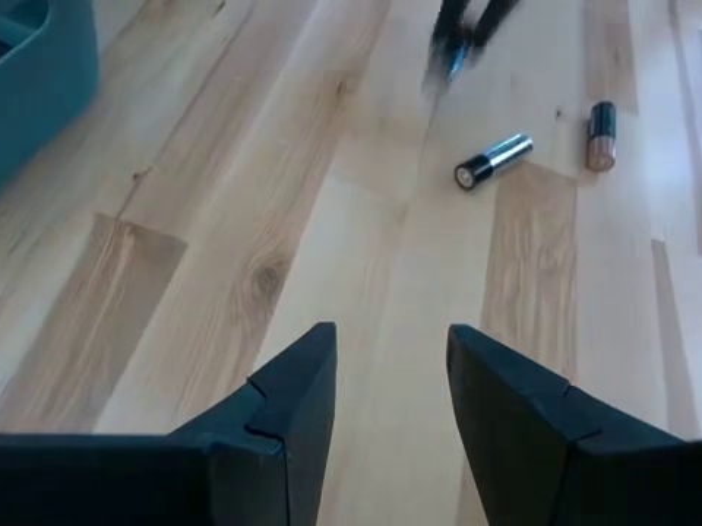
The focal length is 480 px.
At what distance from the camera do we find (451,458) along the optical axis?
0.18 meters

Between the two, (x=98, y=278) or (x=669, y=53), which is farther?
(x=669, y=53)

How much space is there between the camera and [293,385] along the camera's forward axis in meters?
0.07

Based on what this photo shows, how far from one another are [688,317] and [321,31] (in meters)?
0.26

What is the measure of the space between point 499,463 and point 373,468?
0.10 meters

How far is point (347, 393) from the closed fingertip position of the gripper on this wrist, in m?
0.08

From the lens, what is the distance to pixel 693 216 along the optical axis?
0.890ft

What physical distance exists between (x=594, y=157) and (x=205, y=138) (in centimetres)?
21.3

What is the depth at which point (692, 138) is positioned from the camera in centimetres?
30.9

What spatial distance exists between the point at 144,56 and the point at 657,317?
29.3 centimetres

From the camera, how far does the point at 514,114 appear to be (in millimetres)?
284

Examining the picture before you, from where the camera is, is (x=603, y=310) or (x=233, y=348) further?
(x=603, y=310)

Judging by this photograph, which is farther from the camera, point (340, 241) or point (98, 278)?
point (340, 241)

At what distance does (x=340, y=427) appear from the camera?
0.18 meters

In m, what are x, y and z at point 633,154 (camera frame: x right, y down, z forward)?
(0.173, -0.067, 0.288)

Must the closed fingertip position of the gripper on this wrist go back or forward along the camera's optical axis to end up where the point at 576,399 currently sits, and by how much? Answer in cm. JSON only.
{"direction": "back", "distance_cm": 4.0}

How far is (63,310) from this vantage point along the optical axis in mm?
176

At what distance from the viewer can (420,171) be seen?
0.25m

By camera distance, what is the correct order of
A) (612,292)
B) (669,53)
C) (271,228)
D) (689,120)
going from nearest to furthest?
1. (271,228)
2. (612,292)
3. (689,120)
4. (669,53)

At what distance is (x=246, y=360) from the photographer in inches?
7.12

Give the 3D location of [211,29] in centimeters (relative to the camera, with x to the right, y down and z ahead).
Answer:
(-7.9, -13.2, 26.8)

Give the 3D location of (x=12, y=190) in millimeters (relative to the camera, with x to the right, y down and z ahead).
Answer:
(-141, -30, 195)

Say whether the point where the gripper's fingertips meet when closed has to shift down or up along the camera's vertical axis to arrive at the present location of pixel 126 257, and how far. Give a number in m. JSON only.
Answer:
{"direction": "up", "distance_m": 0.022}

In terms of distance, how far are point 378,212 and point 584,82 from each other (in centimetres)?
19.3

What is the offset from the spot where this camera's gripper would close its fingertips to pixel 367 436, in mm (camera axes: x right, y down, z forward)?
(-4, 45, 67)

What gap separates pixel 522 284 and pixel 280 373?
0.569 feet

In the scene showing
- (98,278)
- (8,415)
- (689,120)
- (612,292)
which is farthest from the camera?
(689,120)
